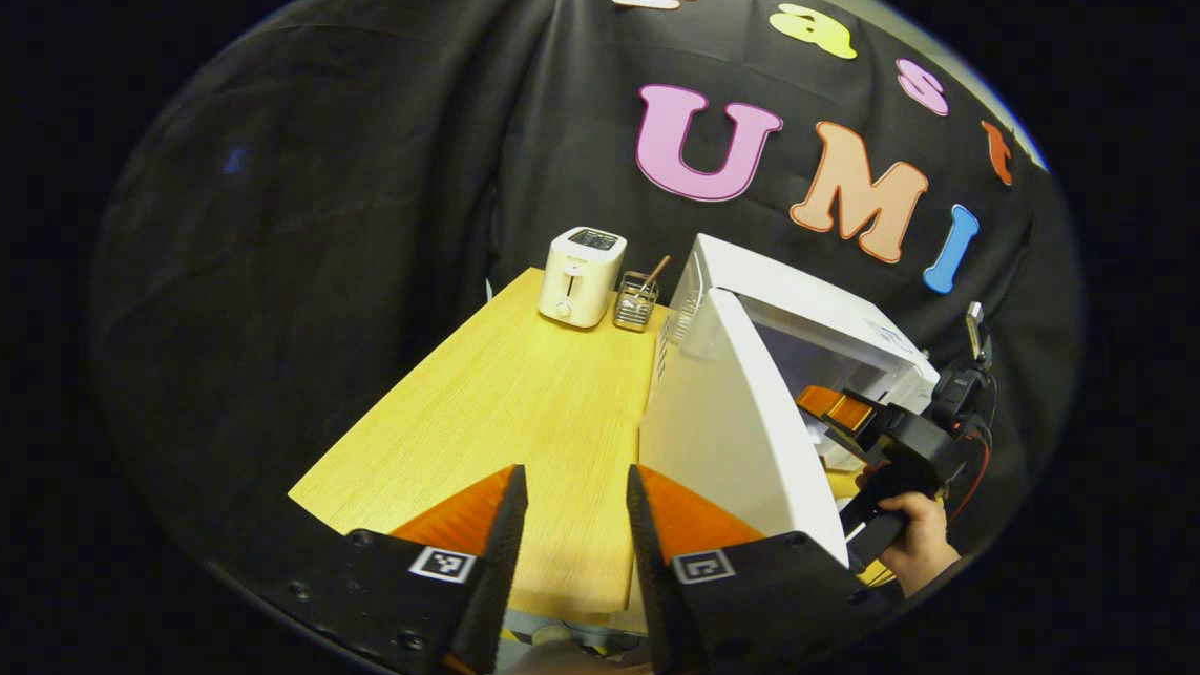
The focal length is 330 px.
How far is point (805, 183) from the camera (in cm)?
56.4
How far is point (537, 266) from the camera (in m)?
0.843
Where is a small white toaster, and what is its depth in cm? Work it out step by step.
Pixel: (584, 261)
Endpoints: (546, 266), (613, 285)
Size in the image = √((613 − 546)² + (285 − 266)²) = 70 px
Physical size ≈ 12.5 cm
Depth = focal length × physical size ÷ size in the image = 330 × 12.5 ÷ 70 = 58.9 cm
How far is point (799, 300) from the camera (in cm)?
35.0
